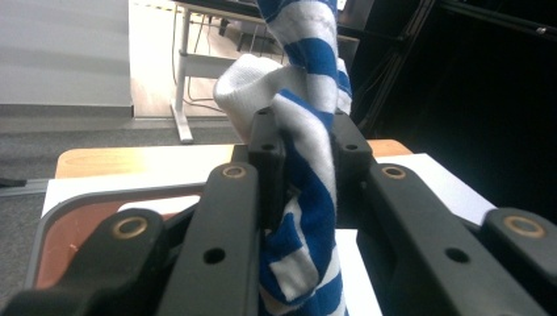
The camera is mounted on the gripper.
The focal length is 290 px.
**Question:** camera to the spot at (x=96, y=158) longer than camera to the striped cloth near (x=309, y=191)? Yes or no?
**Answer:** Yes

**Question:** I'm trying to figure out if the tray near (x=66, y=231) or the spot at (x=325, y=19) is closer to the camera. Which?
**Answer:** spot at (x=325, y=19)

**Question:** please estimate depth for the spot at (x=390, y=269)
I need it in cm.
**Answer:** 7

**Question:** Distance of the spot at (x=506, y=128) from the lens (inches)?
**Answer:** 43

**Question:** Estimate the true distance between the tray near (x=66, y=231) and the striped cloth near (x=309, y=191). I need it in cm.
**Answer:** 26

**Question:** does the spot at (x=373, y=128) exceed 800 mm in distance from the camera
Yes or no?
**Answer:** Yes

